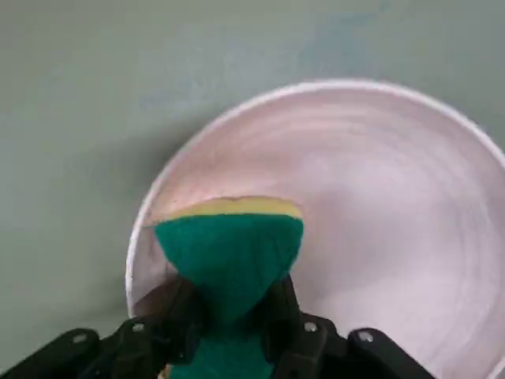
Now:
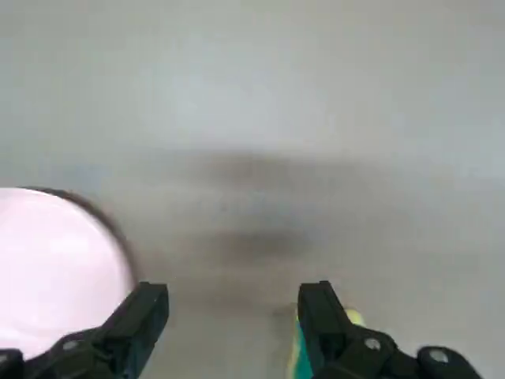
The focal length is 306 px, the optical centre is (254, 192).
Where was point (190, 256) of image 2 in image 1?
out of view
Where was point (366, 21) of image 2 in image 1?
out of view
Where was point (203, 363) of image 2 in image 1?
out of view
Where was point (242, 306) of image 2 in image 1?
out of view
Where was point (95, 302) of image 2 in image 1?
[438, 282]
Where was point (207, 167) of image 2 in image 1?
out of view
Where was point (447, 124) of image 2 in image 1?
out of view
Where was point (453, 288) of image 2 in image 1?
out of view
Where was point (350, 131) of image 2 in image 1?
out of view
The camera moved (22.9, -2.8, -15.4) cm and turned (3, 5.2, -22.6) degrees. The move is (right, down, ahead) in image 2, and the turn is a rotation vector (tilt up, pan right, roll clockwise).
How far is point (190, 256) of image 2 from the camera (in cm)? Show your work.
Match in image 1: out of view, so can't triangulate
Depth by eye ≈ 32.4 cm
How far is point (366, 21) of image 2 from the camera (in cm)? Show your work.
Match in image 1: out of view, so can't triangulate
Depth by eye ≈ 28.7 cm
